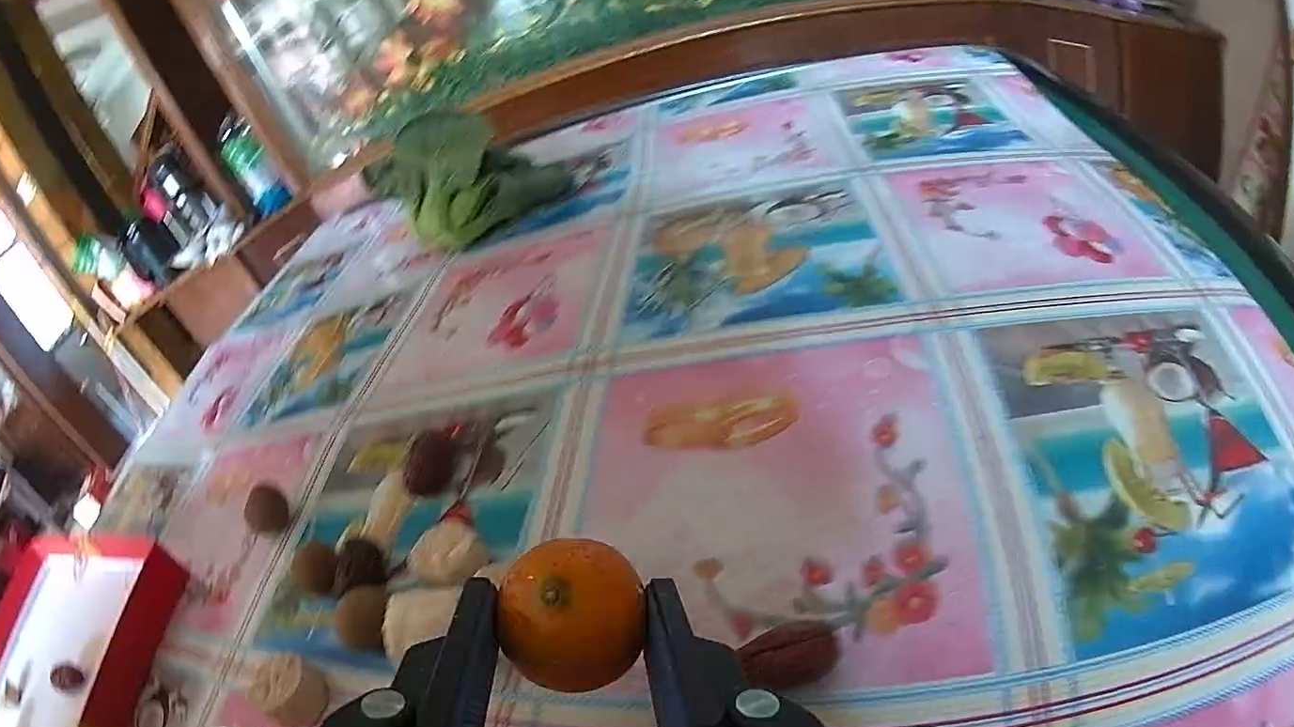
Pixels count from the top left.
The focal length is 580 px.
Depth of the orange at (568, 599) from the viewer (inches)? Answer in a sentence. It's roughly 4.1 in from the lens.
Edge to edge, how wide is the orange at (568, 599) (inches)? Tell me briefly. Looks like 1.1 in.
